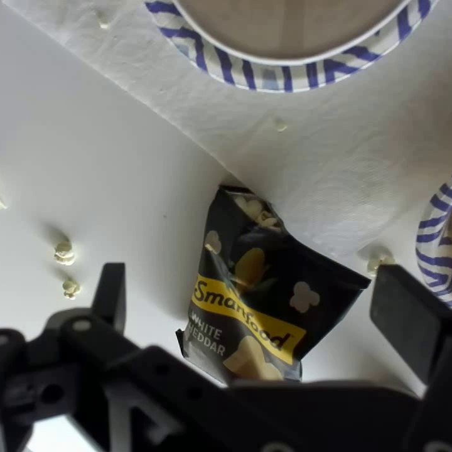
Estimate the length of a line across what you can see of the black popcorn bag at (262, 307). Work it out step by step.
True size ~ 9.7 cm
Edges: (199, 261), (315, 345)
Size in the image = sqrt((315 - 199)**2 + (345 - 261)**2) = 143 px
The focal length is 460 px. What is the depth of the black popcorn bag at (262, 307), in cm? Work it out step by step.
Distance from the camera = focal length * true size / size in the image = 460 * 9.7 / 143 = 31.2 cm
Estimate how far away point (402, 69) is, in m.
0.251
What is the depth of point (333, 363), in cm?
39.6
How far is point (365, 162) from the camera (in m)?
0.281
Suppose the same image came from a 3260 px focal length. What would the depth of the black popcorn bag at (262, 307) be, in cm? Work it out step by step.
Distance from the camera = focal length * true size / size in the image = 3260 * 9.7 / 143 = 221.1 cm
